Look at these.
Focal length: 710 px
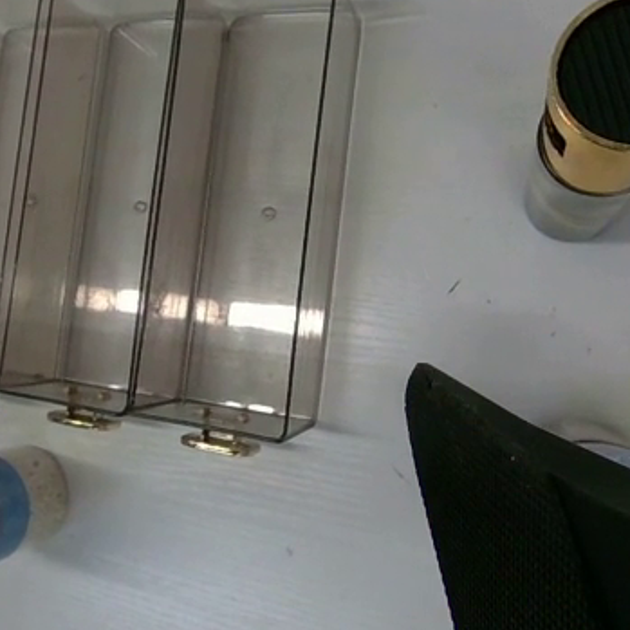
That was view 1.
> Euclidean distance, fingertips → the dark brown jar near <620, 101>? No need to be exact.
5 inches
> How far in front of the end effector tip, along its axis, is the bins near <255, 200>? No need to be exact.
8 inches
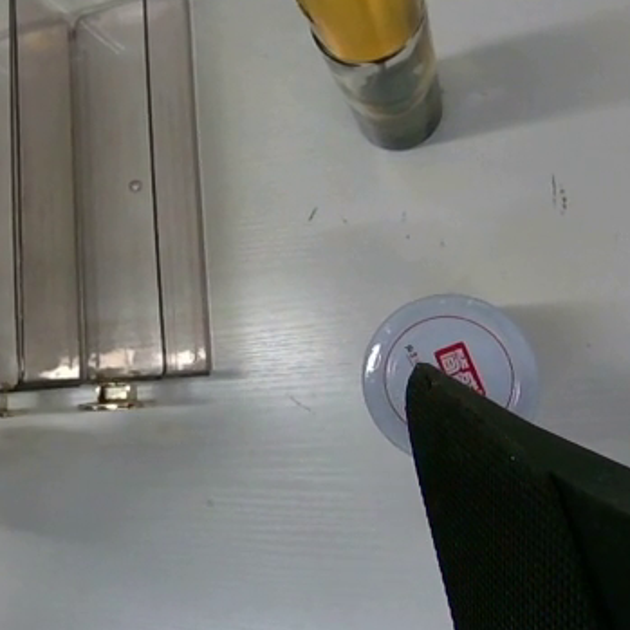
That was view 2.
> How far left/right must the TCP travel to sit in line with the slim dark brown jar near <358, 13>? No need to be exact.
2 inches to the right
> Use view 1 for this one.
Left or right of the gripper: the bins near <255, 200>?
right
